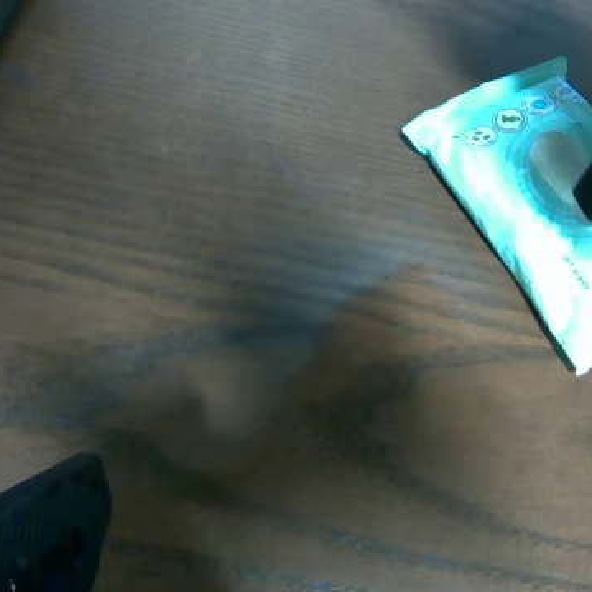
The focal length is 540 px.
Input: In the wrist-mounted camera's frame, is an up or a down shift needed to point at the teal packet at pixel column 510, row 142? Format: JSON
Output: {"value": "up"}
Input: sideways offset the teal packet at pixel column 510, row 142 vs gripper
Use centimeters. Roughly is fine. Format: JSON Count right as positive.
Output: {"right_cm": 6}
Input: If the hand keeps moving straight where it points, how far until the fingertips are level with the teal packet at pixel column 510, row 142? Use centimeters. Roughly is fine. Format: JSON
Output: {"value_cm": 15}
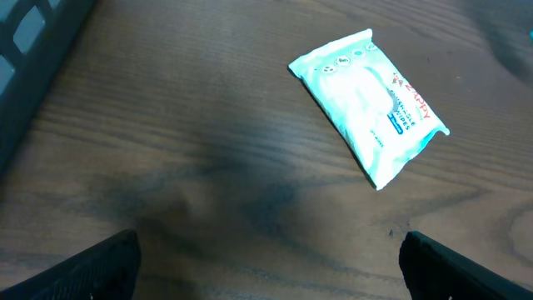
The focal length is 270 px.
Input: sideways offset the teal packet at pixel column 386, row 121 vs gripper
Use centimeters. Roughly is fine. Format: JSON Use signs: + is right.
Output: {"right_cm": 9}
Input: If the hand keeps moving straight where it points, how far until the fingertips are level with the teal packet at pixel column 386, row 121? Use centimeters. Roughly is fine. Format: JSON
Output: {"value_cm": 12}
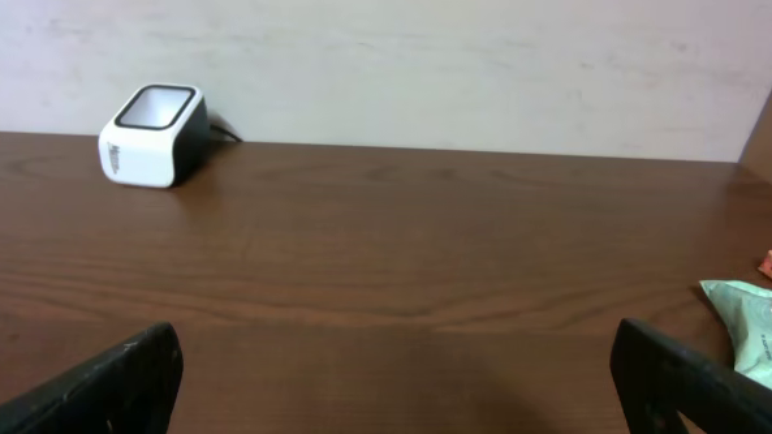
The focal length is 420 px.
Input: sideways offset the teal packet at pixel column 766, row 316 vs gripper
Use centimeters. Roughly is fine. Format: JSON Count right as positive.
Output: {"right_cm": 28}
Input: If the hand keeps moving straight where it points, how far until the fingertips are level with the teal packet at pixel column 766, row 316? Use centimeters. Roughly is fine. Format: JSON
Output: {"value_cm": 18}
